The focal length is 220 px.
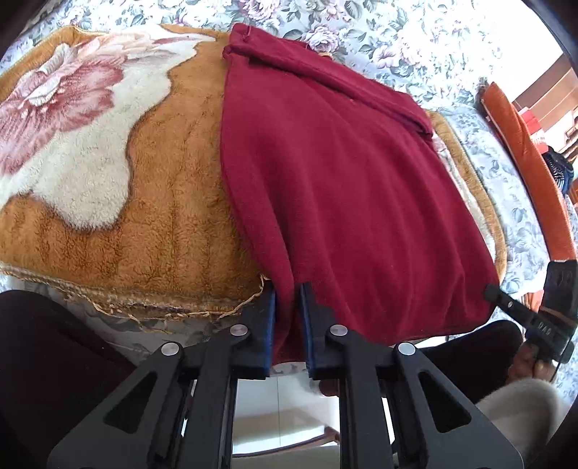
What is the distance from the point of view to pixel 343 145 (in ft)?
0.631

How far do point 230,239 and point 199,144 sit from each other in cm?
8.0

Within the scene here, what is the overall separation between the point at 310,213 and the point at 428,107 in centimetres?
60.7

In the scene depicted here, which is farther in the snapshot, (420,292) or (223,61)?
(223,61)

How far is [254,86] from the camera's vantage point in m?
0.189

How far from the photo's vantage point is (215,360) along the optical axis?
0.062 meters

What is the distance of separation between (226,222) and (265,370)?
0.099 m

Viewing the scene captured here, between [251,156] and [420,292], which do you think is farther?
[420,292]

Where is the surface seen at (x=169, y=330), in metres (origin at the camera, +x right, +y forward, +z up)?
(-0.074, 0.119, -0.060)

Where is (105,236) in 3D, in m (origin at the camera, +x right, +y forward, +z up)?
(-0.111, 0.104, 0.000)

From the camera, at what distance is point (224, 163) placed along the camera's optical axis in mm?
135

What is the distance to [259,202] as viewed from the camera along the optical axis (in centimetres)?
12.8

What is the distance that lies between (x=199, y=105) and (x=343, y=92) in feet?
0.678

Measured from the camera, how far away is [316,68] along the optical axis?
251mm

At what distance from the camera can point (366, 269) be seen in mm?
148

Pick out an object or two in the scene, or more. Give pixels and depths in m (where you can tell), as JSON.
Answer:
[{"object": "dark red garment", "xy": [343, 173], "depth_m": 0.175}, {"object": "floral bedspread", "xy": [397, 43]}, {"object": "orange cushion", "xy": [520, 152]}]

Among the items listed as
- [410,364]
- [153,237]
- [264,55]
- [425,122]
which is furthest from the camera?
[425,122]

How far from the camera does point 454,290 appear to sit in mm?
175
